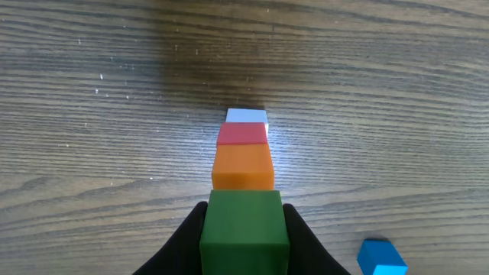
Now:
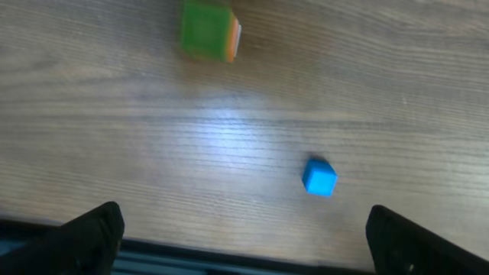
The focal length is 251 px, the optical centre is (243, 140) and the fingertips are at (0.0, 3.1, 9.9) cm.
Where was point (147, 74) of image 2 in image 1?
[155, 177]
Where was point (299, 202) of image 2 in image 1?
out of view
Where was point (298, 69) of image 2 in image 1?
[345, 147]
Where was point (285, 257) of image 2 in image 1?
out of view
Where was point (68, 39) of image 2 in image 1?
[54, 153]
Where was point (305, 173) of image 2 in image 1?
[360, 254]
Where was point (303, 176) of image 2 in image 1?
[359, 257]
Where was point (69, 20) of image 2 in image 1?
[50, 132]
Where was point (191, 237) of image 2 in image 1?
out of view
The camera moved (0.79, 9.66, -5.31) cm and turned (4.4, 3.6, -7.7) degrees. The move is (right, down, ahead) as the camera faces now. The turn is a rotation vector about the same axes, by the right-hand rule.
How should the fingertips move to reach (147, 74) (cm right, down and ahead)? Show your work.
Match in image 1: (155, 177)
Lens distortion: small
With the camera's turn undone = (155, 177) rotated by (-4.4, -3.6, 7.7) degrees = (130, 184)
Parallax in y = 184 - 74 = 110 px
Pixels from centre = 184 - 140 = 44 px
Depth = (focal length * move down - pixels from centre * move ahead) / parallax = (251 * 9.66 - 44 * (-5.31)) / 110 = (2424.66 - (-233.64)) / 110 = 2658.3 / 110 = 24.2 cm
Right of the camera = (x - centre x) * depth / focal length = (147 - 243) * 24.2 / 251 = -9.3 cm
Down from the camera = (y - centre y) * depth / focal length = (74 - 140) * 24.2 / 251 = -6.4 cm
Offset = (right, down, depth) - fingertips = (-9.3, -6.4, 24.2) - (0.0, 3.1, 9.9) = (-9.3, -9.5, 14.3) cm
Between the fingers? no
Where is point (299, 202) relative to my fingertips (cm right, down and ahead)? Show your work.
Match in image 1: out of view, so can't triangulate
Estimated depth: about 29.0 cm
Right of the camera = (x - centre x) * depth / focal length = (299 - 243) * 29.0 / 251 = 6.5 cm
Down from the camera = (y - centre y) * depth / focal length = (202 - 140) * 29.0 / 251 = 7.2 cm
Offset = (right, down, depth) - fingertips = (6.5, 7.2, 29.0) - (0.0, 3.1, 9.9) = (6.5, 4.1, 19.1) cm
Between the fingers? no
